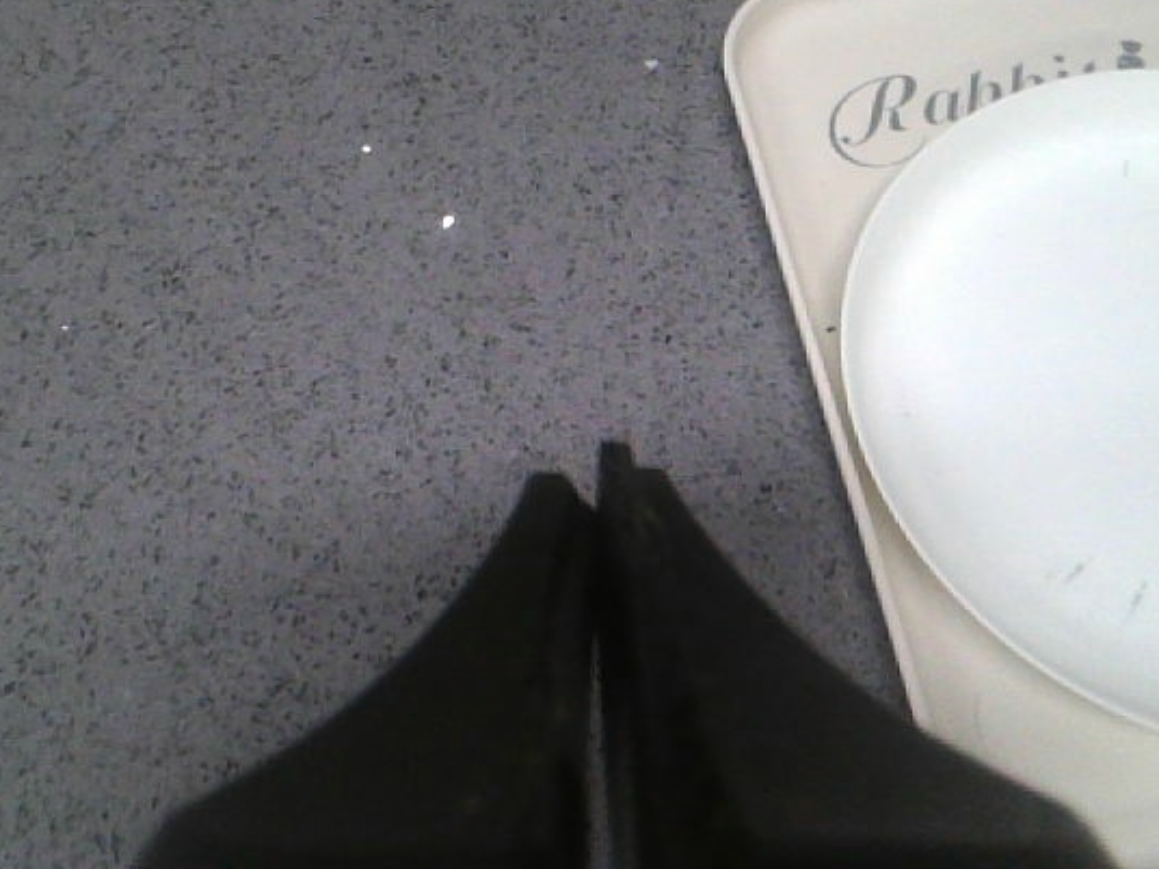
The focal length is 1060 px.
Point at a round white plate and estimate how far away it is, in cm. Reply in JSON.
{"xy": [1062, 318], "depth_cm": 29.2}
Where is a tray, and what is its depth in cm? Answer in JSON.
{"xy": [853, 59], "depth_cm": 33.7}
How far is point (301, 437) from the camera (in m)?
0.290
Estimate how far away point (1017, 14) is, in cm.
34.1
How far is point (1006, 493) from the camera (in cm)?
27.1
